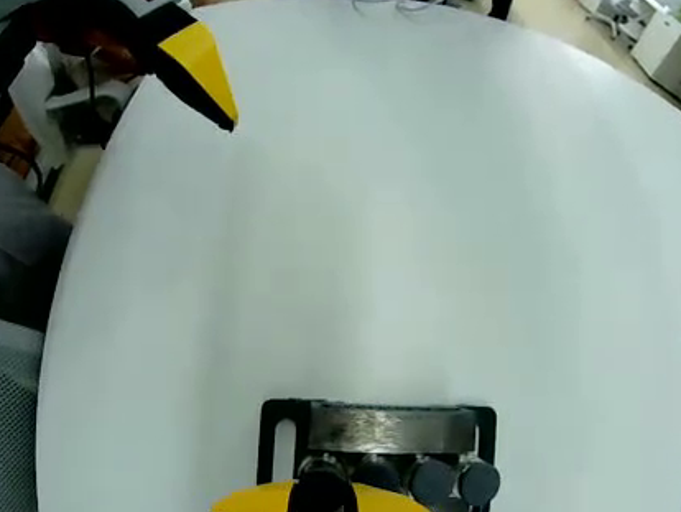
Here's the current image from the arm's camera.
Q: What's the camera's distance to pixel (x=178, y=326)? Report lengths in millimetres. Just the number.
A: 198
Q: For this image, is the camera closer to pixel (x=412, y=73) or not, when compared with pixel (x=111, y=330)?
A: No.
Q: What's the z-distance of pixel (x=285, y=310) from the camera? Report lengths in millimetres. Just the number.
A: 205
